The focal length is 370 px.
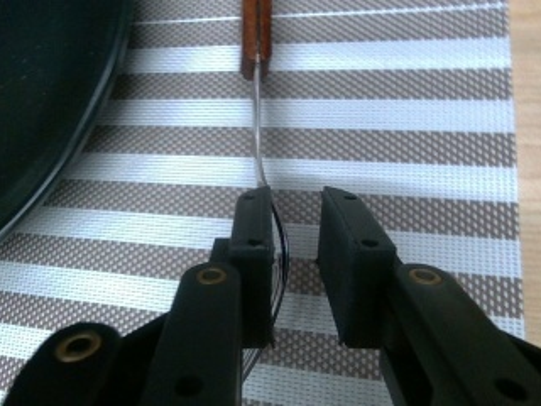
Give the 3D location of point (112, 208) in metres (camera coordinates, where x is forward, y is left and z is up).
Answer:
(0.136, 0.059, -0.002)

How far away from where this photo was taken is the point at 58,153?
0.113 m

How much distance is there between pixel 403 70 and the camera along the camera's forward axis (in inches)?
5.05

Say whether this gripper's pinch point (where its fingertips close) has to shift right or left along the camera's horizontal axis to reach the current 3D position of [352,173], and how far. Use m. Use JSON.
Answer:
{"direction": "right", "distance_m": 0.022}

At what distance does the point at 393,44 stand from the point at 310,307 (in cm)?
9.5

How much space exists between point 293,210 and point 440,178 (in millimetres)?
48

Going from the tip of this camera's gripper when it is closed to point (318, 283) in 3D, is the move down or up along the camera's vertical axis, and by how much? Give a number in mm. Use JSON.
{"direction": "down", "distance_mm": 19}

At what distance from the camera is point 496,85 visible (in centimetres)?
12.2

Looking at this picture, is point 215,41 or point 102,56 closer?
point 102,56

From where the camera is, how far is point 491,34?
0.126m

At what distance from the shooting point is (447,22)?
0.129 metres

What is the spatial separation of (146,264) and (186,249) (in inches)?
0.63

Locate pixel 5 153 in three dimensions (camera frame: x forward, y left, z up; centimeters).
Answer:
(13.7, 10.2, 1.9)

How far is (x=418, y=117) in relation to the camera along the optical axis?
0.124 m

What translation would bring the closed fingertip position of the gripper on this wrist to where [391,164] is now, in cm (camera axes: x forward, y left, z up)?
(1.0, -3.4, 1.9)

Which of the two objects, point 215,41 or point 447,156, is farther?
point 215,41

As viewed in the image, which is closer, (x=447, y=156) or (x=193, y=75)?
(x=447, y=156)

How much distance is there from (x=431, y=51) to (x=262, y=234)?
0.096 meters

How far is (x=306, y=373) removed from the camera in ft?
0.374

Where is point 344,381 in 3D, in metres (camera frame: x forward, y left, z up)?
(0.112, -0.022, -0.054)

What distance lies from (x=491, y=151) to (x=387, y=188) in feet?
0.111

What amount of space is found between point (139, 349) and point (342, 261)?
0.141ft

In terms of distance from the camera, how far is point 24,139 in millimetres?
137

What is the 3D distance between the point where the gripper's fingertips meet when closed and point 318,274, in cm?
2.0

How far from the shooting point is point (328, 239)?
0.090 meters
